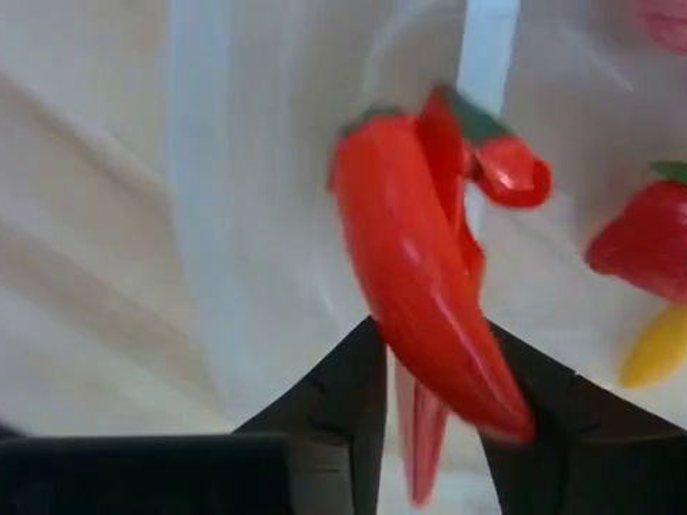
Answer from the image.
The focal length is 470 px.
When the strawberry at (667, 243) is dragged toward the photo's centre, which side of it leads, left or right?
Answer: left
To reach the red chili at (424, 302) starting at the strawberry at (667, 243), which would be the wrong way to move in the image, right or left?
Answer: right
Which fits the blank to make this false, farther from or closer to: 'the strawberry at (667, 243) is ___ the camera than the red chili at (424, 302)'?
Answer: closer to
